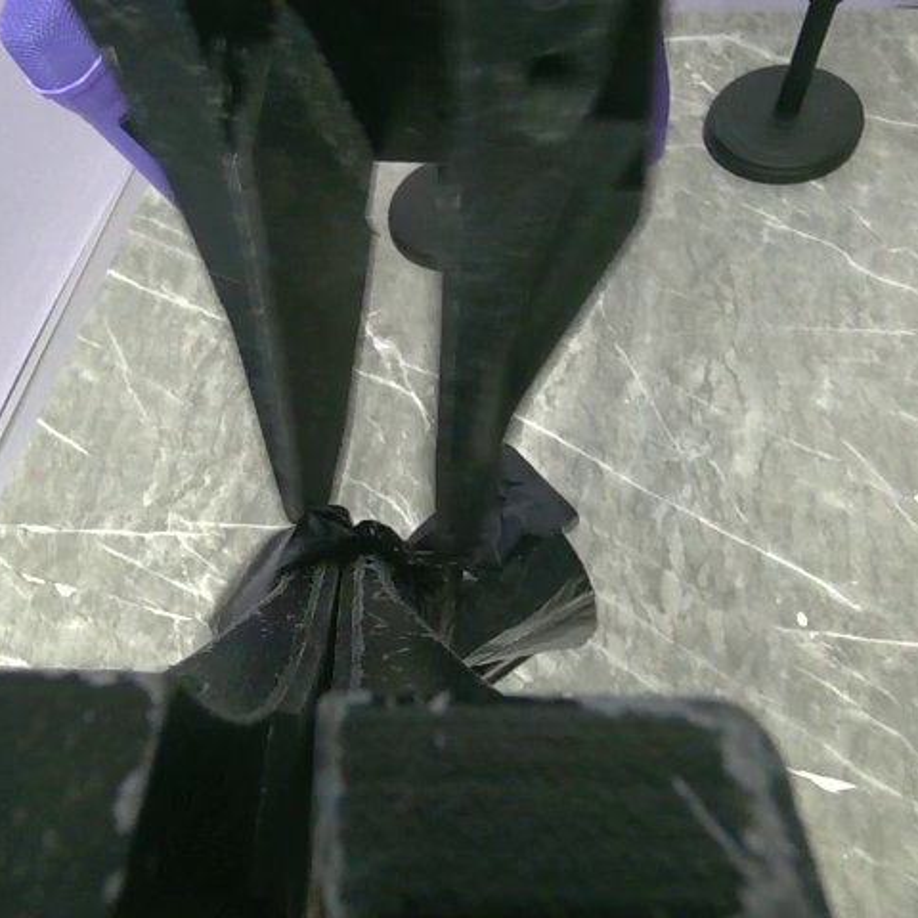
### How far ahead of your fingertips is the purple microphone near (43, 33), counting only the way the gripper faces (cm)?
Approx. 30.3 cm.

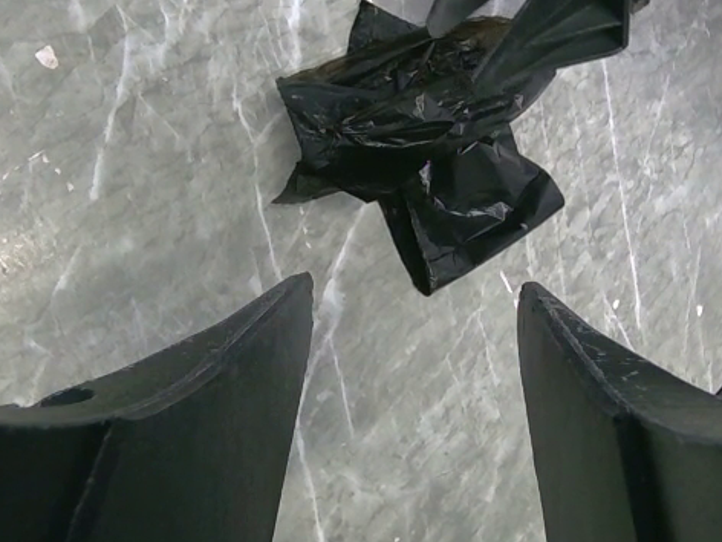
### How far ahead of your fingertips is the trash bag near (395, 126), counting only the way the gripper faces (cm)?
Approx. 15.1 cm.

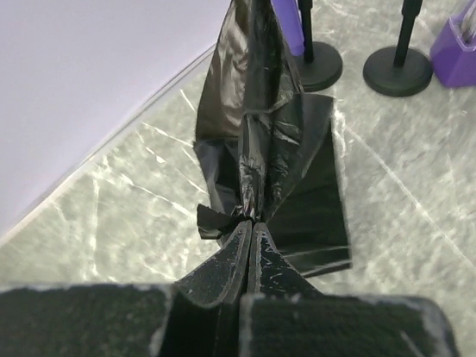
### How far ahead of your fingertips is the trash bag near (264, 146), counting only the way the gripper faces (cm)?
Approx. 4.3 cm.

